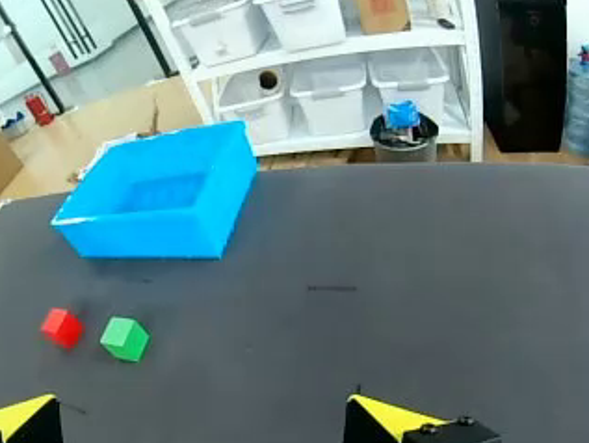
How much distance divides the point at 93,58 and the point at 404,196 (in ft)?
13.469

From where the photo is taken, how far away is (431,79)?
1.349 metres

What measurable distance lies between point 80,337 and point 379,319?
309 millimetres

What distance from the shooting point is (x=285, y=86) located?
1.560m

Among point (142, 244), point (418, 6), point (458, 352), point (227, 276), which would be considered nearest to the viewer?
point (458, 352)

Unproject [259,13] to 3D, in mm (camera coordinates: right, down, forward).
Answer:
(-102, -809, 1377)

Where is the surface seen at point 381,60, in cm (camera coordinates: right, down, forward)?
(38.9, -67.8, 154.3)

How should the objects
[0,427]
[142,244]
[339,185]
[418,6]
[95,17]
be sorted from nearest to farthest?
[0,427] < [142,244] < [339,185] < [418,6] < [95,17]

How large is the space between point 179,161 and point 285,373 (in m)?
0.343

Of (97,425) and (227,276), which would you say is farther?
(227,276)

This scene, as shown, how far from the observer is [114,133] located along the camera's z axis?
278.9 cm

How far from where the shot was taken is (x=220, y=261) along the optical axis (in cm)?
40.3

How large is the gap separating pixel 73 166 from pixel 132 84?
1.491 metres

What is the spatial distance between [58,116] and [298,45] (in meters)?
3.747

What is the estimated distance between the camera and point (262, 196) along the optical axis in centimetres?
46.8

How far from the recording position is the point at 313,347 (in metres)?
0.306

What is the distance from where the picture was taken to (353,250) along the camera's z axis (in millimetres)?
372

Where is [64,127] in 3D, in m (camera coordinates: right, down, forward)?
(-2.268, -1.020, 3.415)

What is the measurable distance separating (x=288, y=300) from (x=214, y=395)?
0.106 metres

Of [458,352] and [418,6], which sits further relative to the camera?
[418,6]

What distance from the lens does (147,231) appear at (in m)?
0.396

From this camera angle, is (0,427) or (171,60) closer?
(0,427)

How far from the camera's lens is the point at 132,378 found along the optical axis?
0.316 m
